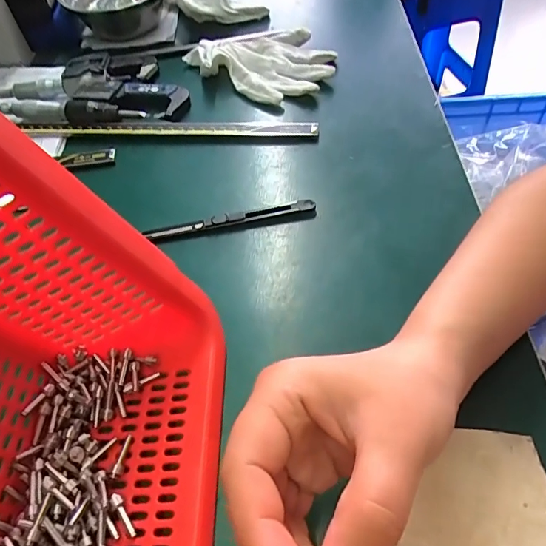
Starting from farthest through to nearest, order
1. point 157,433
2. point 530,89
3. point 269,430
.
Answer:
point 530,89, point 157,433, point 269,430

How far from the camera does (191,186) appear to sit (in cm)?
38.7

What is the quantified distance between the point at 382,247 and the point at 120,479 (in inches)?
8.82

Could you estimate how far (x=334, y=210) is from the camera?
0.346 meters

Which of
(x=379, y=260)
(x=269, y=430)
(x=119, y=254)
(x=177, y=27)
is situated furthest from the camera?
(x=177, y=27)

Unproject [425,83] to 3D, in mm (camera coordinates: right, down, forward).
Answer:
(141, -175, 407)

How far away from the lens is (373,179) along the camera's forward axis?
355 mm

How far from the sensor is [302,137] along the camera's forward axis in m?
0.387

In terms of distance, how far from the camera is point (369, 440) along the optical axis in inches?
5.91

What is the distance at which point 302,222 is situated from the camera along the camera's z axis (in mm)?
339

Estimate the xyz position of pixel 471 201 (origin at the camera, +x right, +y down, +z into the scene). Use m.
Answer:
(0.148, -0.053, 0.328)

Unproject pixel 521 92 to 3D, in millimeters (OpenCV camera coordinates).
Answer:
(1079, -786, 1911)

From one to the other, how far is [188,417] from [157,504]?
0.045m

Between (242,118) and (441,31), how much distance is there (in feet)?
3.170

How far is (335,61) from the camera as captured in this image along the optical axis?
0.443 meters

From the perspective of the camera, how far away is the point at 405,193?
337 mm

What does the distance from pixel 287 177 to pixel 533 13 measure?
1658 millimetres

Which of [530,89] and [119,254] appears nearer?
[119,254]

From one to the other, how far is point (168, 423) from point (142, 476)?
29 millimetres

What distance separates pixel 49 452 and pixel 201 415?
3.32 inches

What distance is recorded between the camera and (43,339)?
0.847ft

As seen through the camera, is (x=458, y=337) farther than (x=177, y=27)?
No
